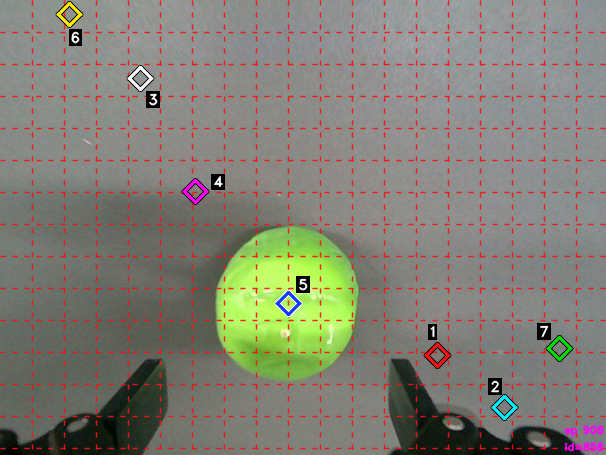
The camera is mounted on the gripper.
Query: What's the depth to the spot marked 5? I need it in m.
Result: 0.181
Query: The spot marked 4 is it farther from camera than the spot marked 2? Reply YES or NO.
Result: NO
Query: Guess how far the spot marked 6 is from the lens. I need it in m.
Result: 0.210
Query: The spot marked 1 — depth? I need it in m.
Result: 0.266
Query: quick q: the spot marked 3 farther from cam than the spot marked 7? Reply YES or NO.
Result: NO
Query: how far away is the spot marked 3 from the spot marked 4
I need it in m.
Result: 0.069
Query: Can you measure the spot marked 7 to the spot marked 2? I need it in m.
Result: 0.055
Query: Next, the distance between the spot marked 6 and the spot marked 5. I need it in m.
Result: 0.192
